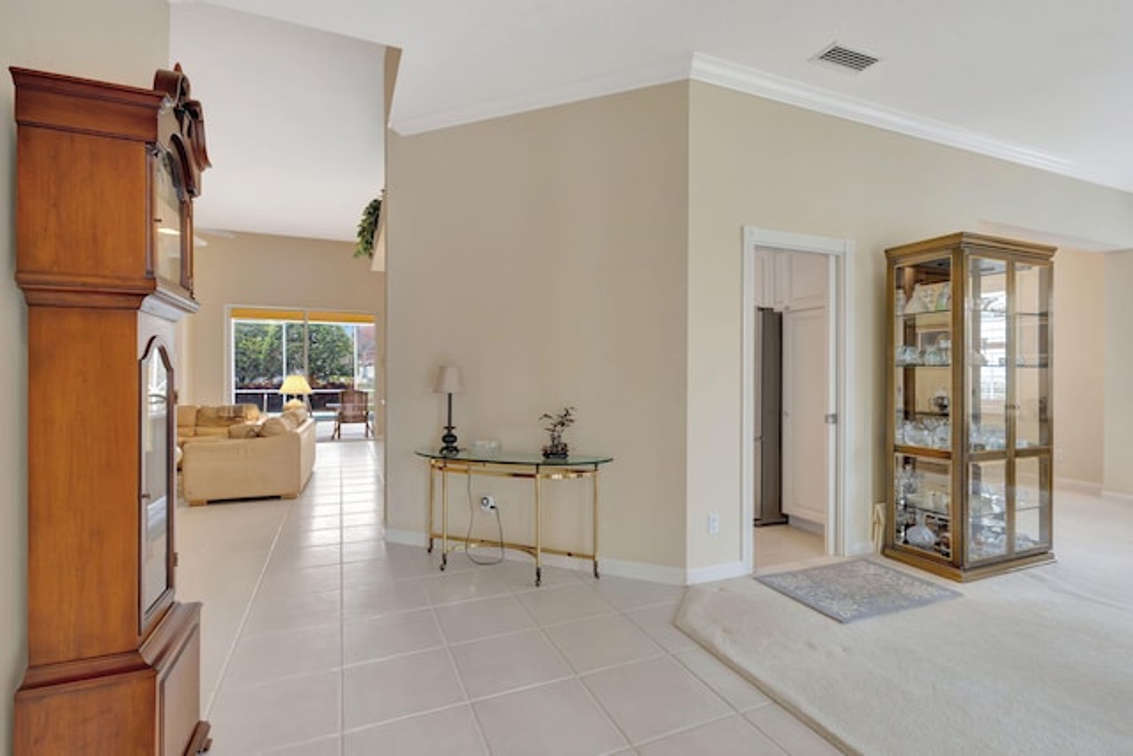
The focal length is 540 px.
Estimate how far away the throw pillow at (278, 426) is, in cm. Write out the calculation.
Endpoints: (260, 430), (296, 426)
True span: about 38.9 cm
Apparent span = sqrt((296 - 260)^2 + (430 - 426)^2) = 36 px
Depth = focal length * true span / apparent span = 540 * 38.9 / 36 = 583.5 cm
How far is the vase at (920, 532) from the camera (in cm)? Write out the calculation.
Endpoints: (922, 516), (922, 548)
True span: about 23.0 cm
Apparent span = 548 - 516 = 32 px
Depth = focal length * true span / apparent span = 540 * 23.0 / 32 = 388.1 cm
